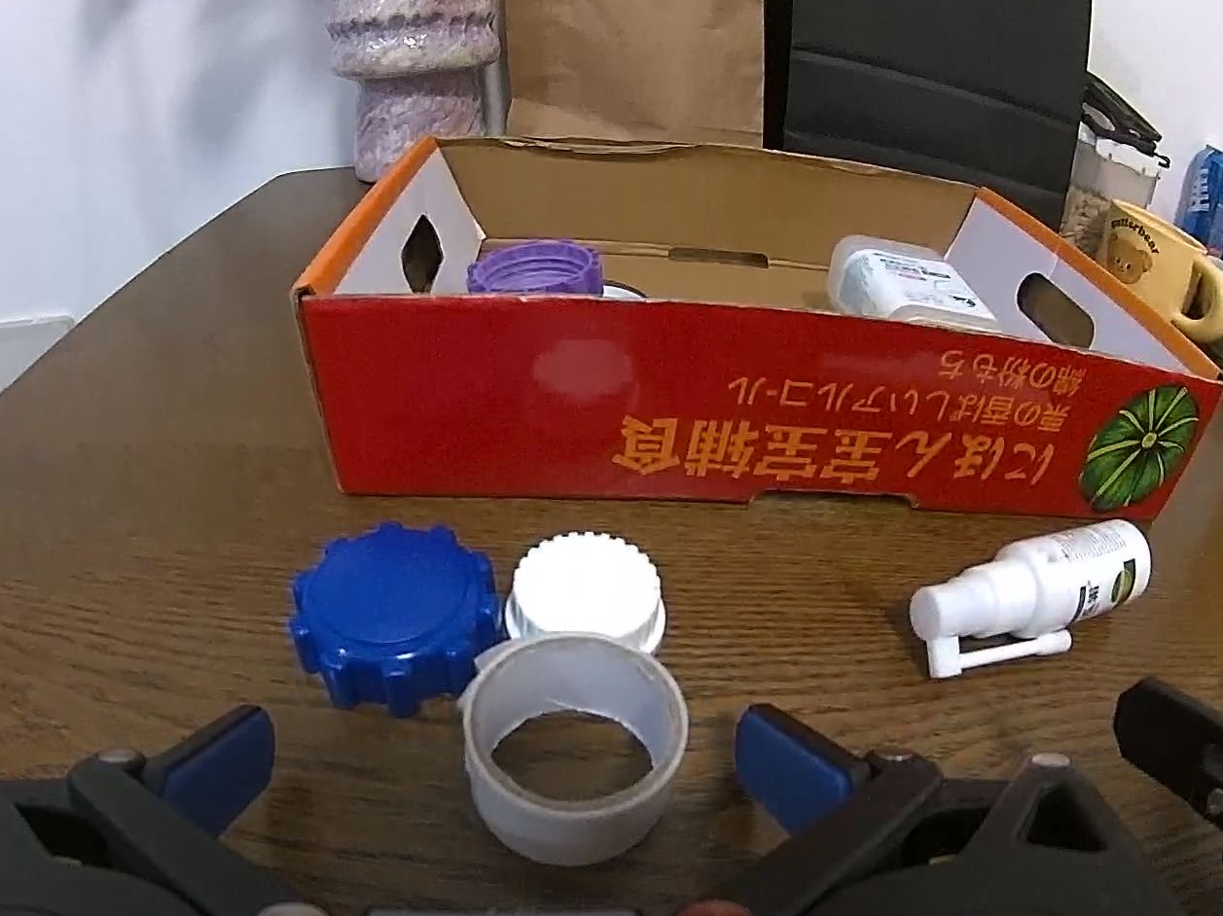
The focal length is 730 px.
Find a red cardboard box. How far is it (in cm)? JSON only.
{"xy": [707, 400], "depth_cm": 20.0}
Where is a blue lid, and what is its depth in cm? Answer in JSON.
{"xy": [392, 627], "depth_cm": 17.3}
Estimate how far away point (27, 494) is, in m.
0.25
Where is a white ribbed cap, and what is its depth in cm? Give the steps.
Location: (589, 588)
Endpoints: (512, 581), (662, 597)
Size in the image = √((662 - 512)² + (597 - 581)²) = 151 px
Real size ≈ 3.8 cm
Depth = focal length × real size / size in the image = 730 × 3.8 / 151 = 18.4 cm
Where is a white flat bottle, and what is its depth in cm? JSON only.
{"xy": [908, 277], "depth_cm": 27.4}
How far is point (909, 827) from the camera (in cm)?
7.7
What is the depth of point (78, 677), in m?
0.18
